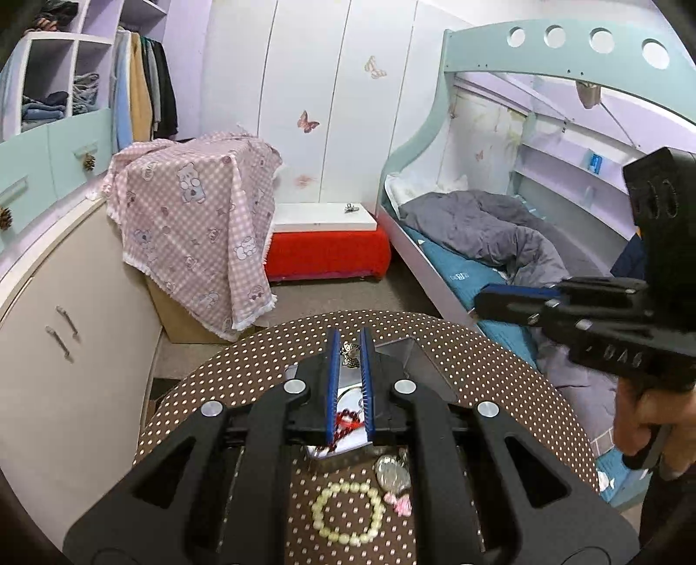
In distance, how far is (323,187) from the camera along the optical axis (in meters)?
1.57

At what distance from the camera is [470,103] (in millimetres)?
1422

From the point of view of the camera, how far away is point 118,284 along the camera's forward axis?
66.2cm

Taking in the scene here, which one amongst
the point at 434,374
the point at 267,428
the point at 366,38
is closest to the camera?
the point at 267,428

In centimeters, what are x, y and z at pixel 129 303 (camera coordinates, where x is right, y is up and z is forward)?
(-79.9, -12.6, 73.2)

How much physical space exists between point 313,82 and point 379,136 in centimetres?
51.2

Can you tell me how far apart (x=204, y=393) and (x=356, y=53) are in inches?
63.62

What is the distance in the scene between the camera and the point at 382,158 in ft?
5.10

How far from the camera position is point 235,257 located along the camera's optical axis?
0.80m

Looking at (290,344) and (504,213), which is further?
(504,213)

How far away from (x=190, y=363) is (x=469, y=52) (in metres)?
2.08

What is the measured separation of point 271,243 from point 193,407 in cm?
113.2

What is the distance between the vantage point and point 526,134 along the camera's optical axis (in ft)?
5.21

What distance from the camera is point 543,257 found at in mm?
833

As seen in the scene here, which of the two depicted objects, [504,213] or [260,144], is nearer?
[260,144]

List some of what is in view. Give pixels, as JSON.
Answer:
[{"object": "silver brooch", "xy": [348, 353]}]

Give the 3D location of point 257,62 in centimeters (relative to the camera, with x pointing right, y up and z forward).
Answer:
(-48.1, 108.6, 104.7)

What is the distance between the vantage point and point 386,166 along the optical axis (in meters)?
1.57
